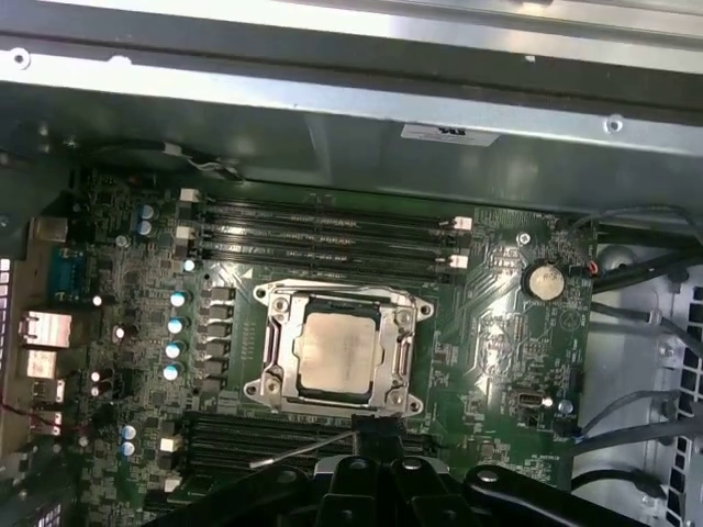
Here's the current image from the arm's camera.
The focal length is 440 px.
Need depth of point (386, 259) from the camera.
(A) 25 cm
(B) 37 cm
(C) 79 cm
(D) 54 cm
Answer: A
does point (36, 230) sit further than 10 cm away from the lens
(A) Yes
(B) No
Answer: A
What's the range from the camera to point (583, 470)?
(A) 16 cm
(B) 27 cm
(C) 9 cm
Answer: B
distance point (278, 325) and point (36, 230)
(A) 14 cm
(B) 8 cm
(C) 23 cm
Answer: A
What depth does the camera see point (44, 444) at?
(A) 49 cm
(B) 24 cm
Answer: B
Give me the range from the camera to point (133, 262).
(A) 42 cm
(B) 15 cm
(C) 9 cm
(D) 25 cm
Answer: D
Depth estimate for point (278, 325), please.
(A) 14 cm
(B) 25 cm
Answer: B
Tell me the distance from the viewpoint to point (592, 69).
(A) 10 cm
(B) 21 cm
Answer: A
